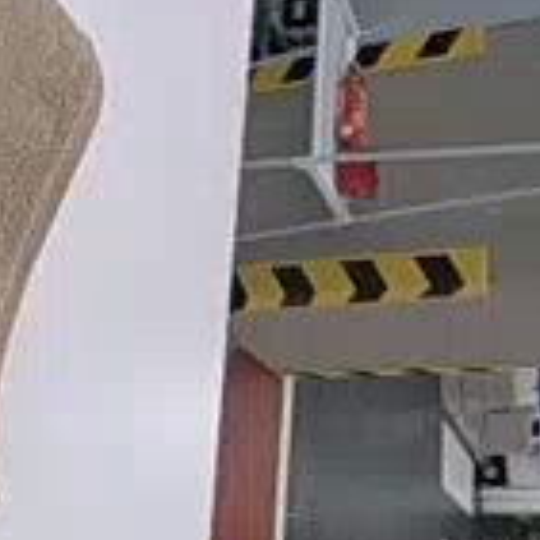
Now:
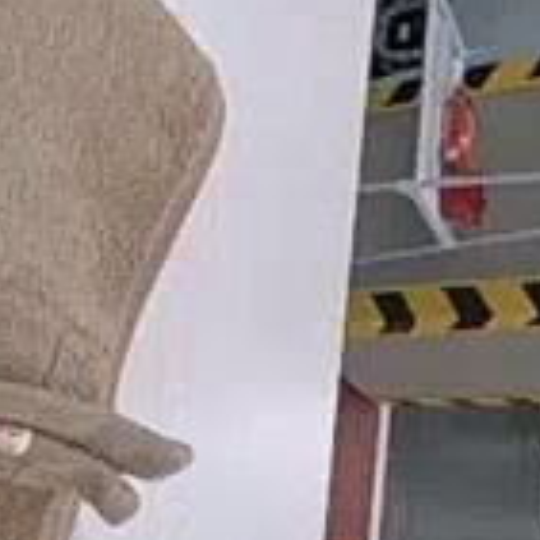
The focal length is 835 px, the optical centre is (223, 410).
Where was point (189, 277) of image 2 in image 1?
[77, 241]
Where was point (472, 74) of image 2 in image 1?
[365, 53]
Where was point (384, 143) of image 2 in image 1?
[279, 121]
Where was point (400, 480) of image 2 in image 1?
[304, 451]
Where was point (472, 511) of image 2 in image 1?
[375, 479]
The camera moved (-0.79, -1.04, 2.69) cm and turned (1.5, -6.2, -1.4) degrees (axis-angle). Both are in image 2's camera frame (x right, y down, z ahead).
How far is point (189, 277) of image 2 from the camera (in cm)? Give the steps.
Match in image 1: (77, 241)
Lens distortion: small
With the camera's turn undone = (77, 241) rotated by (-1.5, 6.2, 1.4) degrees = (173, 263)
Disparity in x = 173 − 189 = -16 px
Pixels from centre = 173 − 223 = -50 px
Depth = (focal length × move right − pixels from centre × move ahead) ÷ disparity = (835 × (-0.79) − (-50) × 2.69) ÷ (-16) = (-659.65 − (-134.5)) ÷ (-16) = -525.15 ÷ (-16) = 32.8 cm
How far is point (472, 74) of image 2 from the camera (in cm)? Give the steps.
Match in image 1: (365, 53)
Lens distortion: small
With the camera's turn undone = (365, 53) rotated by (-1.5, 6.2, 1.4) degrees = (467, 75)
Disparity in x = 467 − 472 = -5 px, too small to triangulate
Estimated depth ≈ 220.0 cm
